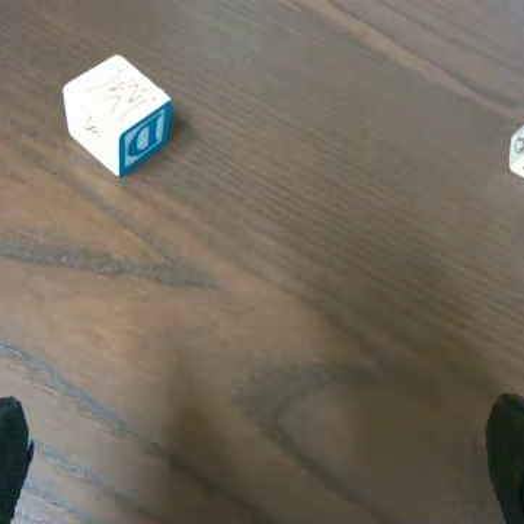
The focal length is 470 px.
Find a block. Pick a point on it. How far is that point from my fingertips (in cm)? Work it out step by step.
Where the fingertips would meet: pixel (249, 433), depth ≈ 9.5 cm
Block: pixel (117, 106), depth ≈ 17.6 cm
Ahead = object depth - fingertip depth = 17.6 - 9.5 = 8.1 cm
Right of the fingertips ≈ -5.0 cm
Down from the fingertips ≈ -9.2 cm
Straight-line distance = √(ahead² + right² + down²) = √(8.1² + (-5.0)² + (-9.2)²) = 13.2 cm
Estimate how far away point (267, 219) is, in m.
0.212
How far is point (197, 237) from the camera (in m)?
0.199
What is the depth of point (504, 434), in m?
0.088
